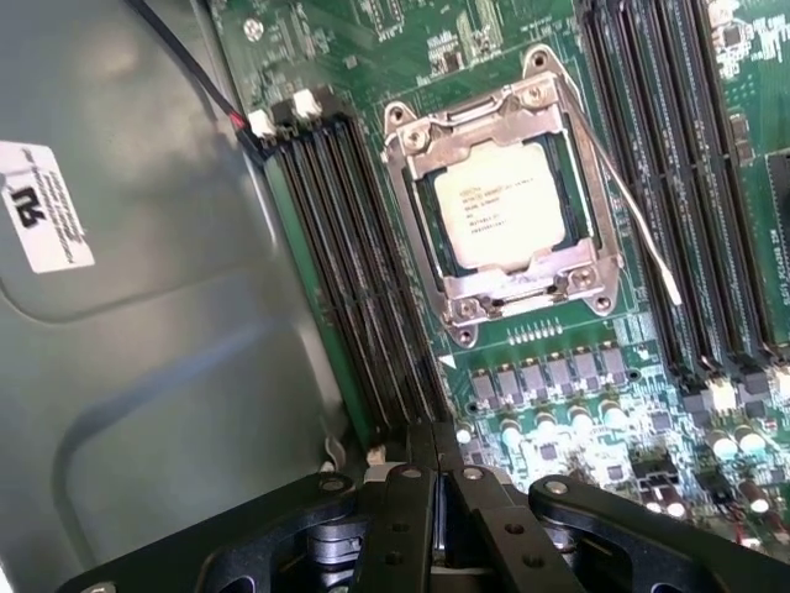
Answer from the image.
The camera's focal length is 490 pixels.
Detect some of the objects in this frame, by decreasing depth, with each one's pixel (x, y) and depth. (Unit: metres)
1. black RAM slot: [345, 319]; 0.215 m
2. green motherboard: [669, 391]; 0.191 m
3. silver CPU processor: [503, 201]; 0.181 m
4. black cable: [178, 50]; 0.175 m
5. black RAM slot: [747, 282]; 0.173 m
6. metal CPU socket bracket: [546, 100]; 0.173 m
7. black RAM slot: [689, 168]; 0.170 m
8. black RAM slot: [636, 72]; 0.168 m
9. black RAM slot: [593, 32]; 0.168 m

